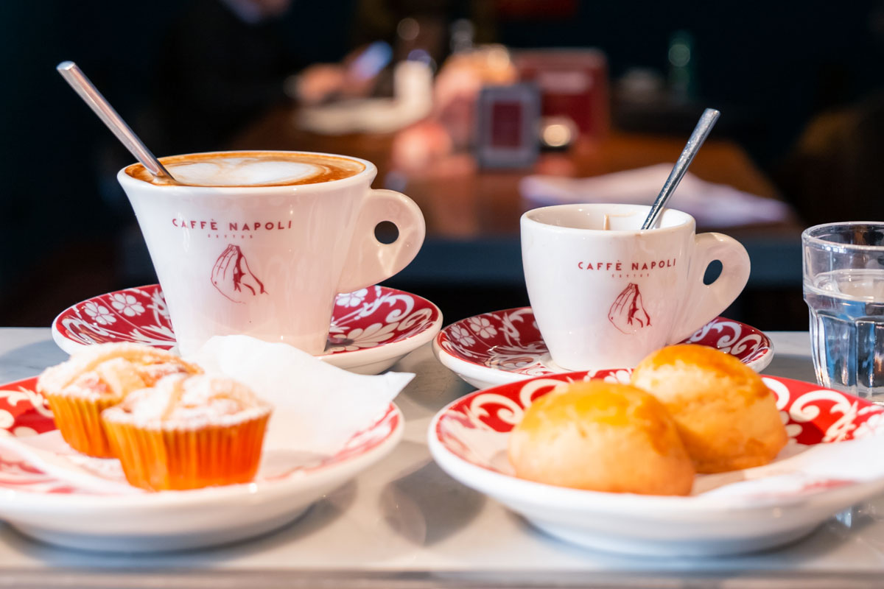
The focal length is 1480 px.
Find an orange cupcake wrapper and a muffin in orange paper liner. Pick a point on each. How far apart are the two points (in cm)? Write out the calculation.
Orange cupcake wrapper: at (187, 454), depth ≈ 44.4 cm
Muffin in orange paper liner: at (188, 433), depth ≈ 44.1 cm
Difference in the image plane ≈ 0.7 cm
Depth difference = 44.4 - 44.1 = 0.3 cm
Straight-line distance = √(difference in the image plane² + depth difference²) = √(0.7² + 0.3²) = 0.8 cm
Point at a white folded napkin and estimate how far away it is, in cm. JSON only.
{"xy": [646, 193], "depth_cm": 113.3}
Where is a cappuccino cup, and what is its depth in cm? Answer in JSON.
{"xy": [265, 241], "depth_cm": 54.9}
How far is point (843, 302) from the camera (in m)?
0.56
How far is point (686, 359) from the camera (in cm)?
46.9
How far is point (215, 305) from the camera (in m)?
0.56
